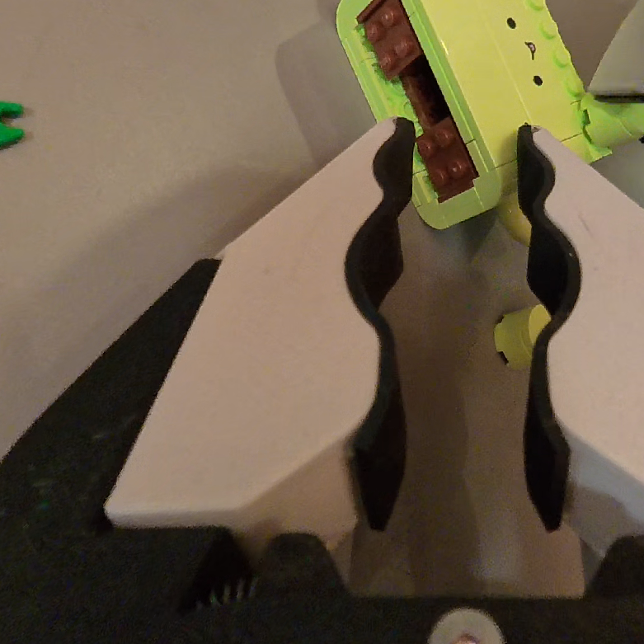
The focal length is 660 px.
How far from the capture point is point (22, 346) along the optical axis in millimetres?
119

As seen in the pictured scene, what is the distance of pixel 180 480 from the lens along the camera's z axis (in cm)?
7.5

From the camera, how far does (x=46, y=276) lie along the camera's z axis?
0.402ft

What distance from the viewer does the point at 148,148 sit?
0.443 feet

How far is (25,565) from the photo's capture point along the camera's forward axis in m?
0.07

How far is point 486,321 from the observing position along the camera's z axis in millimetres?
179

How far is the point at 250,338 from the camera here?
3.48 inches
